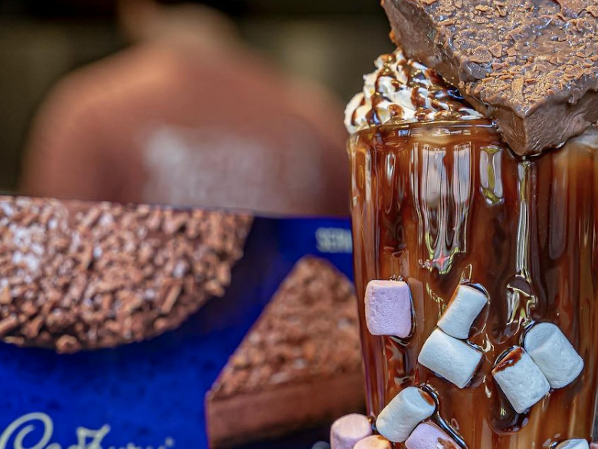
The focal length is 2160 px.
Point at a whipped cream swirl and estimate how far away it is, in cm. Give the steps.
Location: (405, 96)
Opposite edges: (355, 95), (483, 116)
Size in the image = √((483 − 355)² + (116 − 95)²) = 130 px
Physical size ≈ 4.0 cm
Distance from the camera = focal length × physical size ÷ size in the image = 2160 × 4.0 ÷ 130 = 66.5 cm
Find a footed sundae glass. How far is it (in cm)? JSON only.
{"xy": [527, 280], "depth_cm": 64.7}
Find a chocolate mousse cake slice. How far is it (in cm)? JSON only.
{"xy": [541, 30], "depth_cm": 65.3}
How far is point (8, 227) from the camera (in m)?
0.741
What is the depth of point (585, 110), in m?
0.642
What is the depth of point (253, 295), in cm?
80.1
